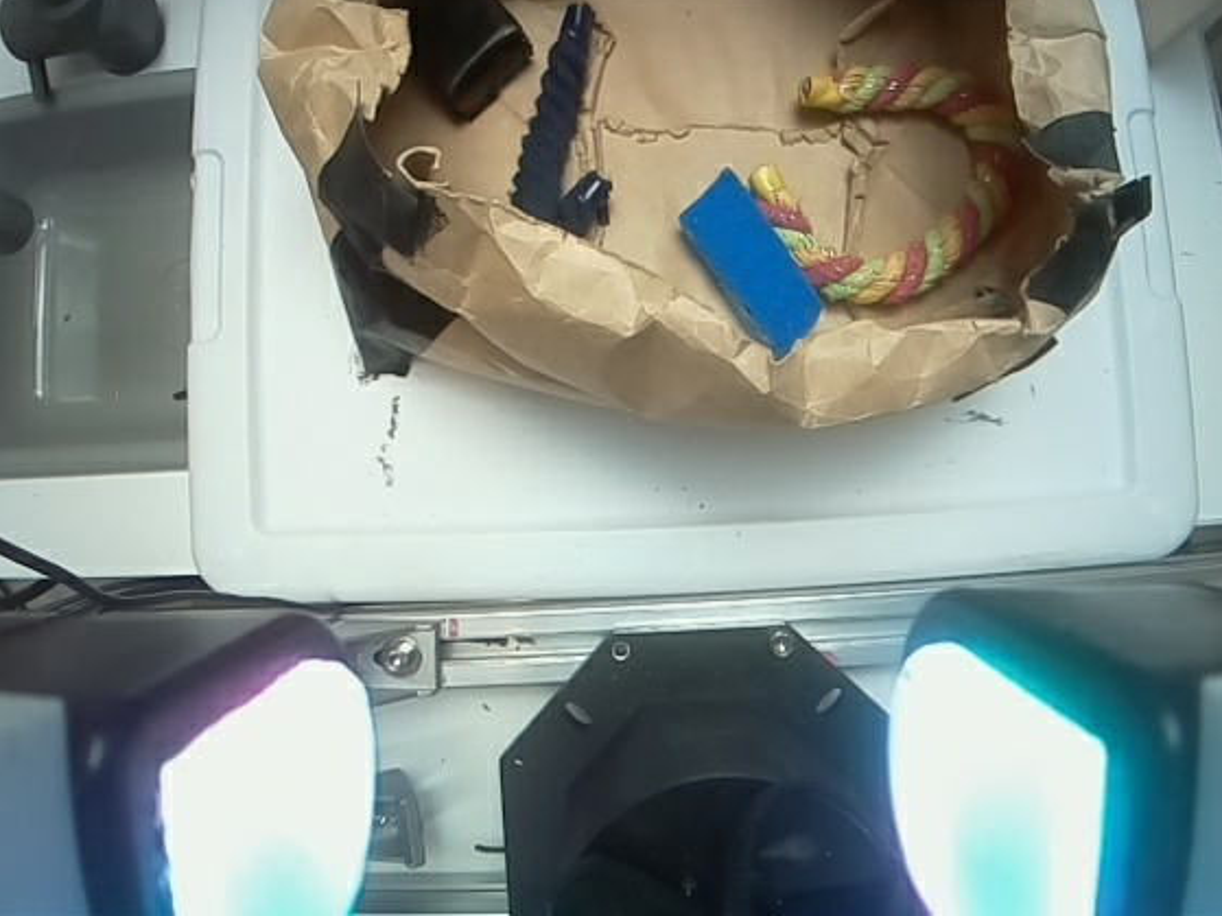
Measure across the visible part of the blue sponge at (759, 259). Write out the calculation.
Real size ≈ 3.0 cm
Opposite edges: (719, 288), (783, 243)
Size in pixels = √((783 − 719)² + (288 − 243)²) = 78 px
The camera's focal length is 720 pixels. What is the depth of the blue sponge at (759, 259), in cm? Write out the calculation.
Distance = focal length × real size / size in pixels = 720 × 3.0 / 78 = 27.7 cm
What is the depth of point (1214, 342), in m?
0.290
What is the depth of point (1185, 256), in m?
0.292
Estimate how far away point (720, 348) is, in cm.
18.4
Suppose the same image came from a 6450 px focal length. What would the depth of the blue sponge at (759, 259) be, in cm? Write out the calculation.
Distance = focal length × real size / size in pixels = 6450 × 3.0 / 78 = 248.1 cm
